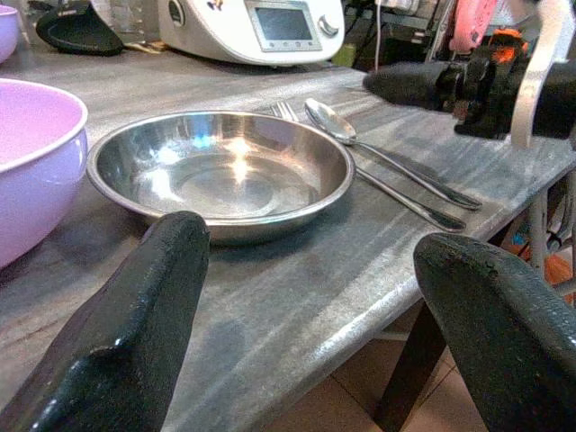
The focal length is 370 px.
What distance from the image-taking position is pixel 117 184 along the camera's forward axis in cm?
20.7

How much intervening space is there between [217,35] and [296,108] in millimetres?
179

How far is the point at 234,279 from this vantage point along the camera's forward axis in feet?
0.596

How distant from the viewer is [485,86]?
22.3cm

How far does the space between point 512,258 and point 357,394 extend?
93.6 centimetres

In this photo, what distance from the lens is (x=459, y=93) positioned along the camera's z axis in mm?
232

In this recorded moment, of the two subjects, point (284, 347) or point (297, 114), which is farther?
point (297, 114)

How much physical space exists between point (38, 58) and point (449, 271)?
628 mm

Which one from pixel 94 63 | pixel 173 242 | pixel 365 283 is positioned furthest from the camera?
pixel 94 63

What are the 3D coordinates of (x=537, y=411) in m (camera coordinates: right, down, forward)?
(0.041, 0.033, 0.060)

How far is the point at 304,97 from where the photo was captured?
1.537 ft

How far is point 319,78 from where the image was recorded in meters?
0.572

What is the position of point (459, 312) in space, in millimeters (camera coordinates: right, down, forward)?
(38, 22, 82)

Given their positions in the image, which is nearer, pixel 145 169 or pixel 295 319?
pixel 295 319

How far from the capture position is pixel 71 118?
0.643 feet

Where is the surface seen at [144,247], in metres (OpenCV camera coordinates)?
(-0.031, 0.007, 0.077)

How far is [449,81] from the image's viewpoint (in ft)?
0.761

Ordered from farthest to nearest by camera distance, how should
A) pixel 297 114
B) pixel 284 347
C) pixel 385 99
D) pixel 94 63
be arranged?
1. pixel 94 63
2. pixel 297 114
3. pixel 385 99
4. pixel 284 347

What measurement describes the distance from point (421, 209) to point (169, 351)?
0.219m

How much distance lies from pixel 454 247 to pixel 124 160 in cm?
20.1

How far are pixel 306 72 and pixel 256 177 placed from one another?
400 mm

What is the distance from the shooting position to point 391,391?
0.764m

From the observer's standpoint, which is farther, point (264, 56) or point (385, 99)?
point (264, 56)
